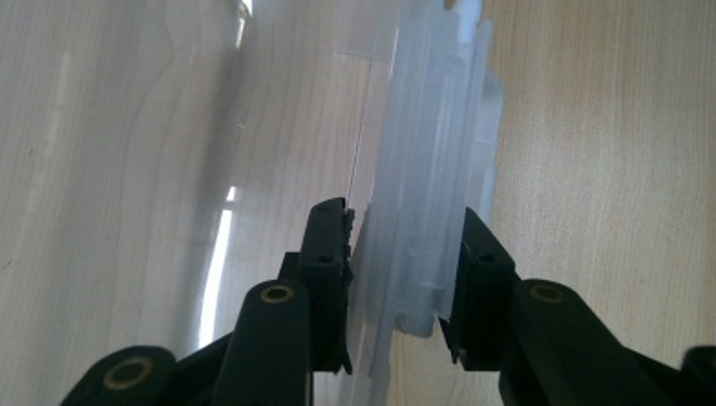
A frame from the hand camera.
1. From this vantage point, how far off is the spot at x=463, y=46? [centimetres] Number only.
7.3
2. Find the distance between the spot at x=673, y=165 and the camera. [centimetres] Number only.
17.9
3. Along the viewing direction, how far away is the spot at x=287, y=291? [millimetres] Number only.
72
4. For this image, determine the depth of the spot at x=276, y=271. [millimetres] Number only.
162
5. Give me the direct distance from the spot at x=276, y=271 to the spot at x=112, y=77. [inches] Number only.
4.2
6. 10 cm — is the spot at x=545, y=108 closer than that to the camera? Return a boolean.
False
